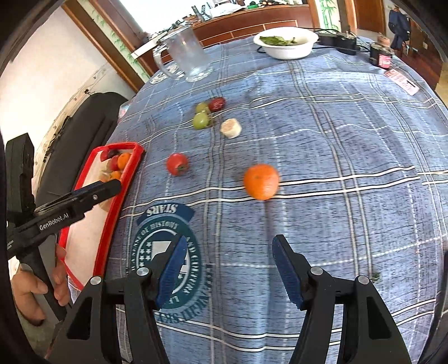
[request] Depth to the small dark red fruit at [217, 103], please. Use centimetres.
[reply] 26.2 centimetres or so.
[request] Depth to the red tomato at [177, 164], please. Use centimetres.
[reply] 22.0 centimetres or so.
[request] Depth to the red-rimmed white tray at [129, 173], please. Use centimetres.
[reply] 26.1 centimetres or so.
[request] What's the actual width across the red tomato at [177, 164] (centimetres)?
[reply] 3.3 centimetres or so.
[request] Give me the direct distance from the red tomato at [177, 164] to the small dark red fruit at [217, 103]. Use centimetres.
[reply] ~12.9 centimetres
